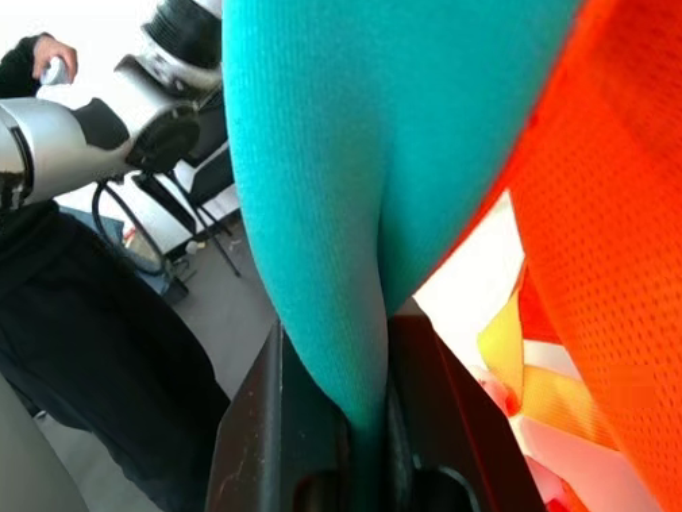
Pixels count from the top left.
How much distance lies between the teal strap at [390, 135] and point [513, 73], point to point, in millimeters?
About 16 millimeters.
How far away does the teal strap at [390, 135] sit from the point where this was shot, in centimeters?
About 6.3 centimeters.
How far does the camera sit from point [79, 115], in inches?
About 12.2 inches.
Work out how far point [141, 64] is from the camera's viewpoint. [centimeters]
About 32.6 centimeters.
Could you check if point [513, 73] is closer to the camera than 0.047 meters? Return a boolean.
False
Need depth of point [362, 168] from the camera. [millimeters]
About 62 millimeters.
